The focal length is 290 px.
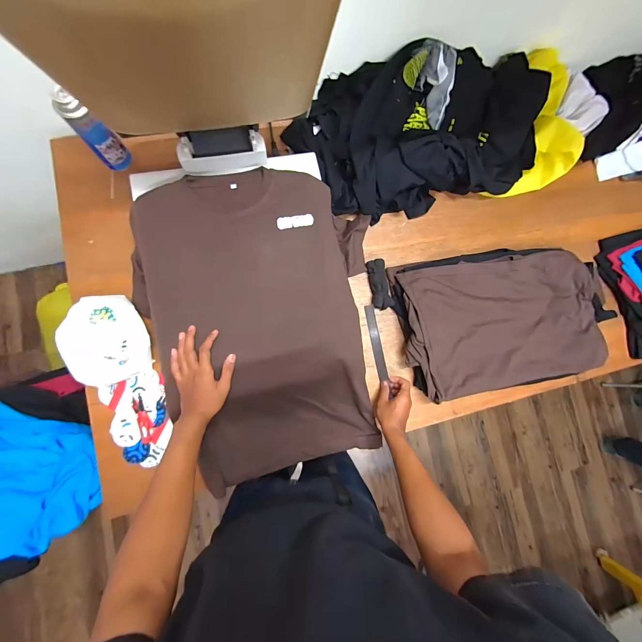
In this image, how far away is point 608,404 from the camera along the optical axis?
166.2cm

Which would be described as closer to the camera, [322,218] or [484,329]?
[322,218]

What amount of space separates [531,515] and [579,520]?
11.28 inches

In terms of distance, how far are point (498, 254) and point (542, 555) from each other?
1.846m

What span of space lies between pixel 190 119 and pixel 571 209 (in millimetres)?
1087

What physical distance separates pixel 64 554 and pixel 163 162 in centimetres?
173.4

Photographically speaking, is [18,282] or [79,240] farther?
[18,282]

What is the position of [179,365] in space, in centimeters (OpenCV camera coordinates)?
(-27.8, 8.7, 56.3)

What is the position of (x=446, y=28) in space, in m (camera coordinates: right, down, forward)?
(0.458, -1.072, 1.050)

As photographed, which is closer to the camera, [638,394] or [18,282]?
[18,282]

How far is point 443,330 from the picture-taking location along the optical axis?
2.330 ft

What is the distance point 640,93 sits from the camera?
0.827 m

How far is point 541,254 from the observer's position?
0.772 metres

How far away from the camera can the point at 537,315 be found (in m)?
0.781

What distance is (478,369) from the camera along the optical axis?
74.1 cm

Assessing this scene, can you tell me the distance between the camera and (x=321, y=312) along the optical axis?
668 millimetres

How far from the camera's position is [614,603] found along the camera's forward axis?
158.8cm

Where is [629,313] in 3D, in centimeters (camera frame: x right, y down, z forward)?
(89.0, -2.0, 82.7)

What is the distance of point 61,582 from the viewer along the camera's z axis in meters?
1.272

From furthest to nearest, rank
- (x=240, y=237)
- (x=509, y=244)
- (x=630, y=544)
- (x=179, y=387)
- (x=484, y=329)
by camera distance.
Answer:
(x=630, y=544)
(x=509, y=244)
(x=484, y=329)
(x=240, y=237)
(x=179, y=387)

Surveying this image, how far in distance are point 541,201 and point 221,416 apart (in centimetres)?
105.7

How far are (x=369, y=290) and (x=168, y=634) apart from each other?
669mm

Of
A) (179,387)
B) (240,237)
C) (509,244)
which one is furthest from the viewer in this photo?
(509,244)
